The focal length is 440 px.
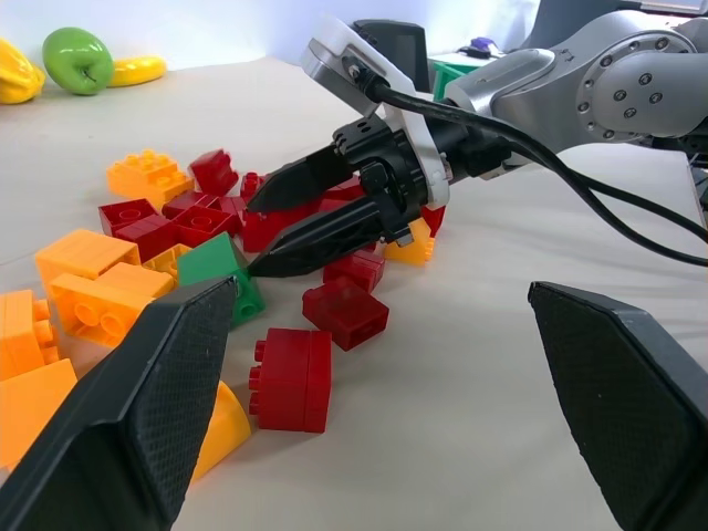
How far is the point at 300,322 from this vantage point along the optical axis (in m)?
0.24

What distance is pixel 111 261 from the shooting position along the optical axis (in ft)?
0.69

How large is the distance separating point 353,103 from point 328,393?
13.4 cm

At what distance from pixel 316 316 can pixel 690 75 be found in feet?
0.73

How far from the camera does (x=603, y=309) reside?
0.256ft

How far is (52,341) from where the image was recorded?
178mm

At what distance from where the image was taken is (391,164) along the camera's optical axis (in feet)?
0.71

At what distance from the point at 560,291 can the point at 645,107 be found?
0.612 ft

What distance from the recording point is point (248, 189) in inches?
12.19

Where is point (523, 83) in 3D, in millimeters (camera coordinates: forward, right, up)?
(226, 90, 96)

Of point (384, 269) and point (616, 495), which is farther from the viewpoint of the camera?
point (384, 269)

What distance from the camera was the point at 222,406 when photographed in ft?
0.52

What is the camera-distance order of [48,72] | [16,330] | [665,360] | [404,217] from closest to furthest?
[665,360]
[16,330]
[404,217]
[48,72]

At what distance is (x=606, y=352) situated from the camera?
7.4 cm

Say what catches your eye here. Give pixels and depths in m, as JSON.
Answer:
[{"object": "green block", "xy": [216, 266], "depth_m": 0.215}]

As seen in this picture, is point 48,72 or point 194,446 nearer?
point 194,446

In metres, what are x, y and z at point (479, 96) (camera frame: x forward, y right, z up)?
(0.227, 0.067, 0.089)

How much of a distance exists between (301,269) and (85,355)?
4.17 inches
